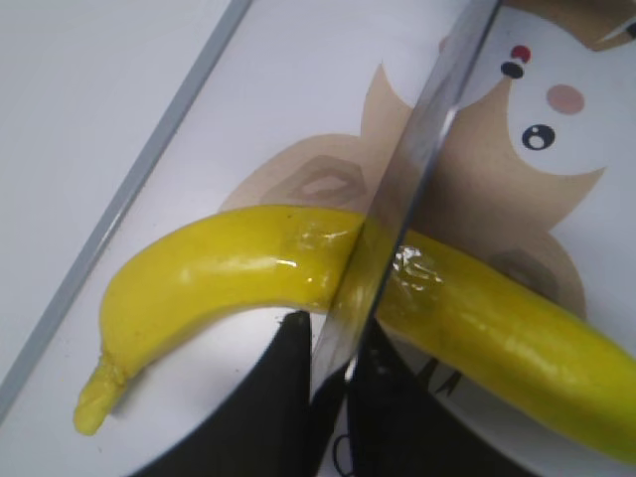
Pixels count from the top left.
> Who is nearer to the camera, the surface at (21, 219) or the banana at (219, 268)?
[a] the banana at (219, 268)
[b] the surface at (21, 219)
[a]
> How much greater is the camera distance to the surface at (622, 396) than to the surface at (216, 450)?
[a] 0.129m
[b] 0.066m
[b]
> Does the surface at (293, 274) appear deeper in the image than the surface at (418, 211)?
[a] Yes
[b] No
[b]
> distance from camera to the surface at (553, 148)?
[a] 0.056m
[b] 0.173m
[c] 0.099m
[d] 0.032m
[b]
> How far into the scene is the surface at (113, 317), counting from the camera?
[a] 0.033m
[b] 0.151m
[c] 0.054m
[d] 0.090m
[b]
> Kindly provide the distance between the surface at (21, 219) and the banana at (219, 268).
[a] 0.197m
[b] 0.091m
[b]
